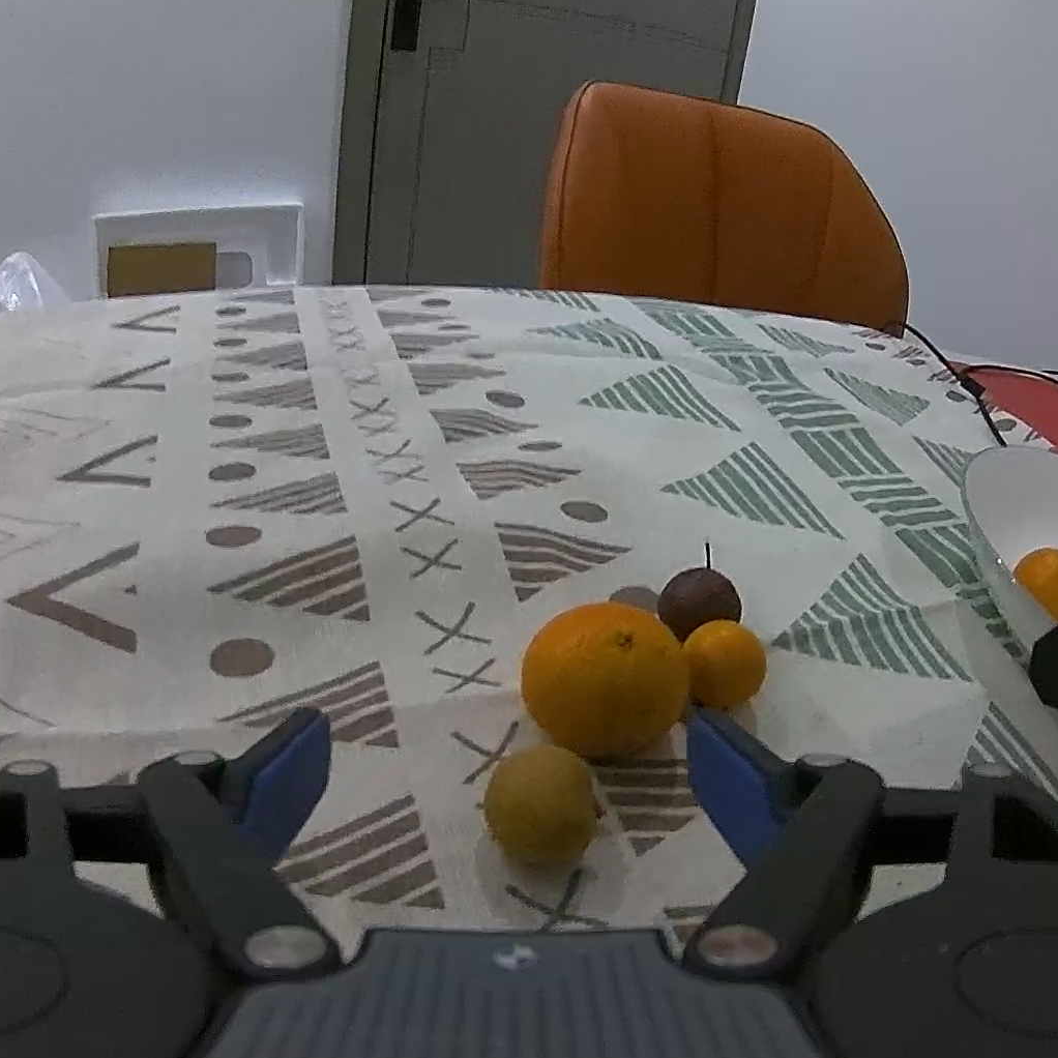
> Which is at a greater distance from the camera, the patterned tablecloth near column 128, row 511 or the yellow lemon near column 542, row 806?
The patterned tablecloth.
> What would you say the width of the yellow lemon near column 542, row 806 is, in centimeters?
Approximately 2.5 centimeters.
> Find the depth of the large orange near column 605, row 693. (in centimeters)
Approximately 18.1 centimeters.
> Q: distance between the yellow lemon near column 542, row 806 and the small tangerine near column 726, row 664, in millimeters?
Approximately 74 millimeters.
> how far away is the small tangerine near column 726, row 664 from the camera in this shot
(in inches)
Approximately 8.2 inches.
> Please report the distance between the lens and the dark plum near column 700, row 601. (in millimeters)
Approximately 229 millimeters.
